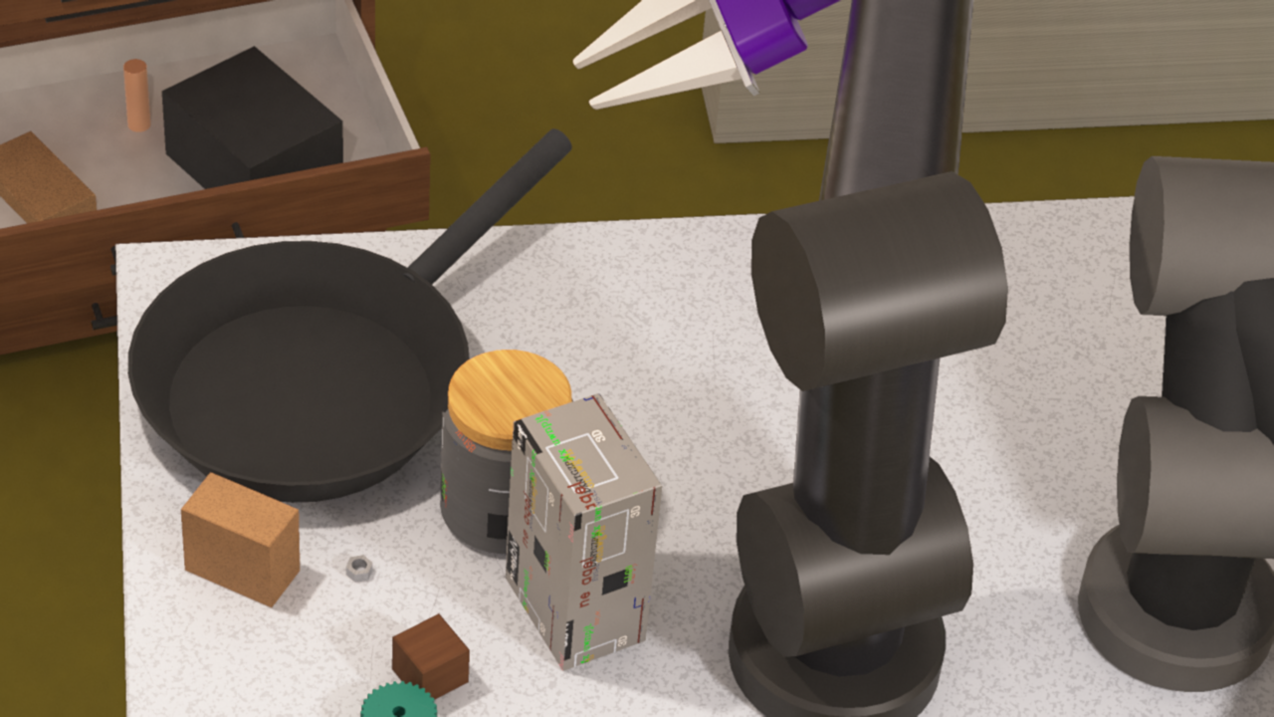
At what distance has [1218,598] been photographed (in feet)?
6.426

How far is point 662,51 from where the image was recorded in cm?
374.7

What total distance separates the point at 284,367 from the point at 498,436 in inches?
9.97

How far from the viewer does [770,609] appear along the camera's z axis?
6.240ft

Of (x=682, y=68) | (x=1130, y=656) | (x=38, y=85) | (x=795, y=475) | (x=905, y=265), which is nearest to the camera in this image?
(x=905, y=265)

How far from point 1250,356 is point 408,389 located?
0.607 metres

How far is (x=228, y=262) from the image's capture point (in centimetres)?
215.4

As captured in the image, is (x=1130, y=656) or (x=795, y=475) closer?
(x=795, y=475)

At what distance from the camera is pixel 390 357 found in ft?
7.050

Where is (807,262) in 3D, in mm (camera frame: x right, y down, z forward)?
(98, -55, 1704)

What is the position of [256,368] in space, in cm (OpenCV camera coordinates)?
(-27.4, 0.8, 213.2)

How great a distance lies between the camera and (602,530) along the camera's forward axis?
6.152 ft

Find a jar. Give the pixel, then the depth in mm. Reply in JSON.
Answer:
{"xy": [489, 438], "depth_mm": 1948}

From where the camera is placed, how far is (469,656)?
6.335 ft

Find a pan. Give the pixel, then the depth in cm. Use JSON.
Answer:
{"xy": [313, 355], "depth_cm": 214.5}

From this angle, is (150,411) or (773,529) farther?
(150,411)

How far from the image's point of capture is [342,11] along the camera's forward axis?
10.789 feet

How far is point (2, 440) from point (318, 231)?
0.436m

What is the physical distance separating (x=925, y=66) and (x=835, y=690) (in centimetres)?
40.8
